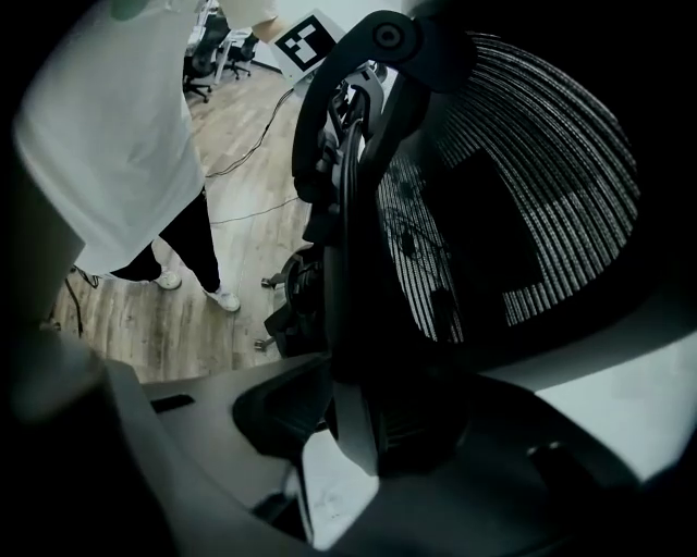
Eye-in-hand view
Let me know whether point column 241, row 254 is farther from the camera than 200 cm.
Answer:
no
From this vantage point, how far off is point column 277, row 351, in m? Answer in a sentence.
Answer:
In this image, the depth of point column 277, row 351 is roughly 0.870 m.
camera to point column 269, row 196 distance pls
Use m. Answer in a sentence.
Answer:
Point column 269, row 196 is at a depth of 1.121 m.
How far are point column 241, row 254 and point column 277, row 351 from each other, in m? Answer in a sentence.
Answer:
A straight line from point column 241, row 254 to point column 277, row 351 would be 0.631 m long.
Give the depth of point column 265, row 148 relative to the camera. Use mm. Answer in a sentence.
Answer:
The estimated depth of point column 265, row 148 from the camera is 1206 mm.
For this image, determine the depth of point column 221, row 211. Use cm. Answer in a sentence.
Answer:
Point column 221, row 211 has a depth from the camera of 87.5 cm.
